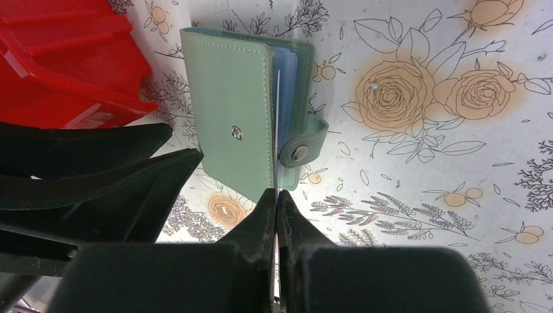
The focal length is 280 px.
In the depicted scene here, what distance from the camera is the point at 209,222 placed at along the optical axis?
0.907 feet

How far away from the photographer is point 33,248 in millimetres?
138

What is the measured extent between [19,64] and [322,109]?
15.8cm

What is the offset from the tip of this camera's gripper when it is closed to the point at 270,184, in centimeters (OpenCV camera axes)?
(-0.4, -0.4, 1.7)

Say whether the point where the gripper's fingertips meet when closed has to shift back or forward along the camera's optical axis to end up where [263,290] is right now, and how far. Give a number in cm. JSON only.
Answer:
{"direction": "back", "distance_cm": 9.6}

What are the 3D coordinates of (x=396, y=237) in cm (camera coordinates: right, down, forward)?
(8.6, 5.6, 20.5)

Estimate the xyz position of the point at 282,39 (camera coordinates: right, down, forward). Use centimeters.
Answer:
(0.2, -6.6, 15.4)

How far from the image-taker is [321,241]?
79 mm

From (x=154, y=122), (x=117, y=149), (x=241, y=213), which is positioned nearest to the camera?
(x=117, y=149)

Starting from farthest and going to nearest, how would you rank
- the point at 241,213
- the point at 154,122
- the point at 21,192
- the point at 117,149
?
the point at 241,213
the point at 154,122
the point at 117,149
the point at 21,192

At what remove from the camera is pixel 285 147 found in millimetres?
150

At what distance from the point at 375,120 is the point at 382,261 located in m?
0.146

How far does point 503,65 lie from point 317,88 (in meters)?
0.091

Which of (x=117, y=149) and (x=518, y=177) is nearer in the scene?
(x=518, y=177)

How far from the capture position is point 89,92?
0.162 m

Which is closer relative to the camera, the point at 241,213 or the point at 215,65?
the point at 215,65

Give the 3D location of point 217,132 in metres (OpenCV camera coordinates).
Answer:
(-0.039, -0.018, 0.180)

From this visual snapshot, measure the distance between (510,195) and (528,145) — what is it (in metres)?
0.033

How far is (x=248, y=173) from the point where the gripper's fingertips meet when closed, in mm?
35

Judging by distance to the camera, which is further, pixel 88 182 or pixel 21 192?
pixel 88 182

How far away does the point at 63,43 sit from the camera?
0.155 metres

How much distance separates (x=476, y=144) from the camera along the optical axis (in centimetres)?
15.3

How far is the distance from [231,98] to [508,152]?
0.152 m

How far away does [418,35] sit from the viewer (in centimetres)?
13.7

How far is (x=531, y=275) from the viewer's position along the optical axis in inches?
7.19

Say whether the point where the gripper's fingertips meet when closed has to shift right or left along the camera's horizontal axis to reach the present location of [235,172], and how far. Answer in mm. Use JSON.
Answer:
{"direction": "left", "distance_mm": 28}

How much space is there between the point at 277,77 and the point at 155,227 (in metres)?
0.130
